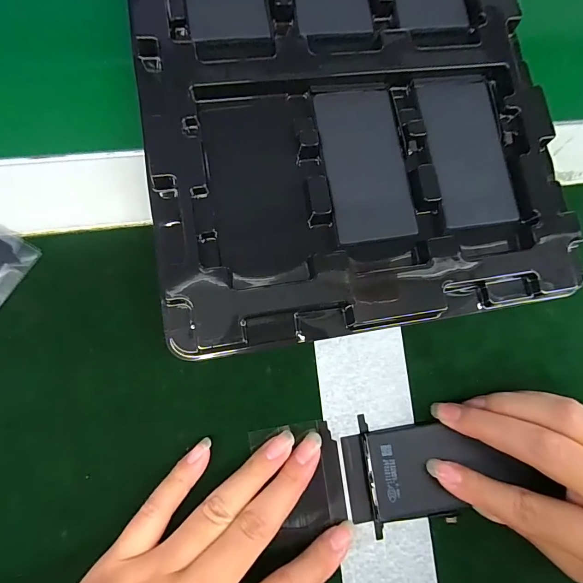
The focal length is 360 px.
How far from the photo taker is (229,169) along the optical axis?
0.19 meters

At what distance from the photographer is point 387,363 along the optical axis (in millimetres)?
204

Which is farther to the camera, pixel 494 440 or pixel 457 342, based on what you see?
pixel 457 342

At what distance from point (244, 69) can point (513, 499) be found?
0.837 ft

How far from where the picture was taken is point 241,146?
190mm

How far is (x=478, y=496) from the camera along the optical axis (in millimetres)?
179

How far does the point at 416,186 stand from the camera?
19.2 cm

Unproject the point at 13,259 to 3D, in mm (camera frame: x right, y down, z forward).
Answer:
(-143, -17, 187)

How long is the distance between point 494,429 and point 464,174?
0.435 feet

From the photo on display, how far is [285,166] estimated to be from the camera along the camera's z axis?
0.633 ft

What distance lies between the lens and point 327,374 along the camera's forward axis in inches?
7.83

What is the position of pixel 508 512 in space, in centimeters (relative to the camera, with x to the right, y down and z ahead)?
(10.4, 10.6, 17.3)

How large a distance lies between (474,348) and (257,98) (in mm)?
186

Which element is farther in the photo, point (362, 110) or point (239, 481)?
point (362, 110)

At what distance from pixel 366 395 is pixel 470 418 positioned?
0.175 feet

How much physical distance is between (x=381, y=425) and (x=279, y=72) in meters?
0.20

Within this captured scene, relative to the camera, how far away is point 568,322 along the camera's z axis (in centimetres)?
22.1

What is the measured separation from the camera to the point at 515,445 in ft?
0.56

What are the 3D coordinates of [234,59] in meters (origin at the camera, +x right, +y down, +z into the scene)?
(-0.030, -0.124, 0.193)

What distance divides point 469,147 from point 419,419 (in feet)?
0.50
